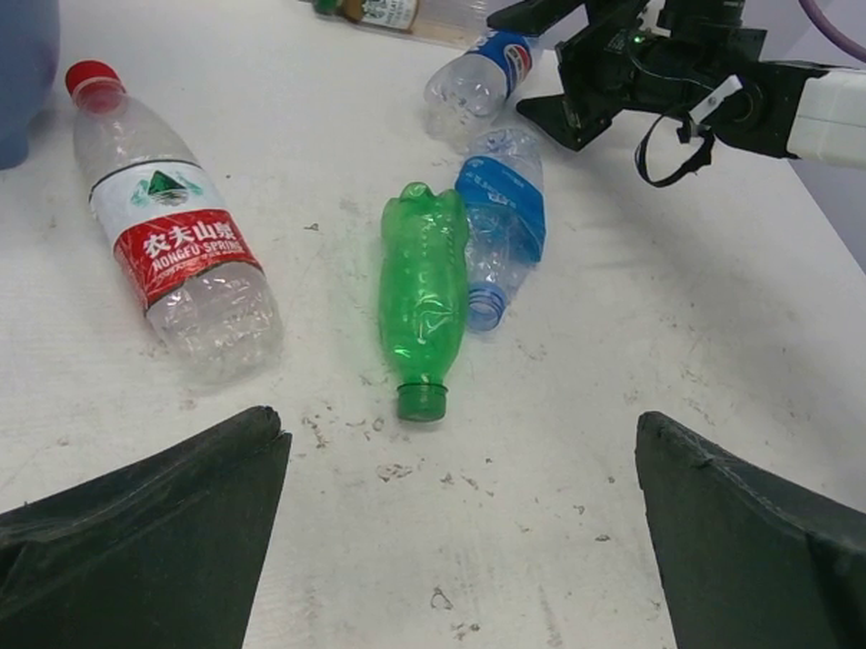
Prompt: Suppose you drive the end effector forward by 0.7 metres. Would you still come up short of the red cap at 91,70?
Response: nope

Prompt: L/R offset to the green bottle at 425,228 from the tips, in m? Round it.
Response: left: 0.03 metres

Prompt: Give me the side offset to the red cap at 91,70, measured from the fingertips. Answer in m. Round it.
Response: left: 0.25 metres

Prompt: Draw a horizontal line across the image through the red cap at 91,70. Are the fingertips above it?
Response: nope

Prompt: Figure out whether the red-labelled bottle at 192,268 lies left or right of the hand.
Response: left

